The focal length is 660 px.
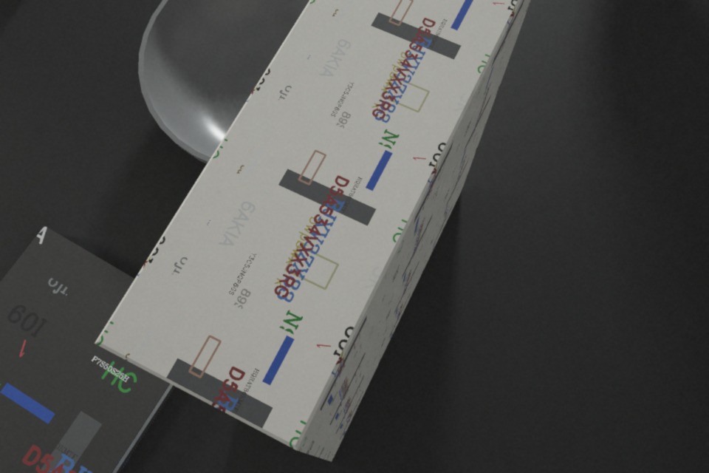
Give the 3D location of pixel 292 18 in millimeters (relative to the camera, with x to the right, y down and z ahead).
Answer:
(-41, -144, 435)

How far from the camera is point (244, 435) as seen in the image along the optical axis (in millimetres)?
356

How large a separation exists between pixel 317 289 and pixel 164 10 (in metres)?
0.297

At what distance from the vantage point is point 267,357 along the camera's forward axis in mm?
162

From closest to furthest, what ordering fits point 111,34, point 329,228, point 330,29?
point 329,228
point 330,29
point 111,34

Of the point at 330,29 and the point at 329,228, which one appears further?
the point at 330,29

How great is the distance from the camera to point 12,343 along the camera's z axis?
0.361 meters

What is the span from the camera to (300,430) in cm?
15.6

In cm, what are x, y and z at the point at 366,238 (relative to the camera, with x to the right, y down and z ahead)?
(0.3, 0.0, 17.2)

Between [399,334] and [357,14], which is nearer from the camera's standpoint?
[357,14]

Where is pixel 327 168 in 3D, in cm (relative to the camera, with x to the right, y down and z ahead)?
(-0.7, -1.9, 17.9)

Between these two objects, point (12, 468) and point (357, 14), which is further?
point (12, 468)

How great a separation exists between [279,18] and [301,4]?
18 mm

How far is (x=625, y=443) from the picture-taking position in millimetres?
353

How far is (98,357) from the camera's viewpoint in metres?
0.358

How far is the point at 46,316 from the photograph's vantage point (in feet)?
1.199

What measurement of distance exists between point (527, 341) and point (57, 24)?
369 millimetres

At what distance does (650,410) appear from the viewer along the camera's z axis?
1.176 ft

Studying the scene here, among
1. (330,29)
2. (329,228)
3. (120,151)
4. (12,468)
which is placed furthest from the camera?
(120,151)

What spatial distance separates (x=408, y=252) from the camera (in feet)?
0.698

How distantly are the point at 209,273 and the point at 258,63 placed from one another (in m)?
0.288

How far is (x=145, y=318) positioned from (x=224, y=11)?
31.2cm

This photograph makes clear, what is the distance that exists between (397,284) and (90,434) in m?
0.209
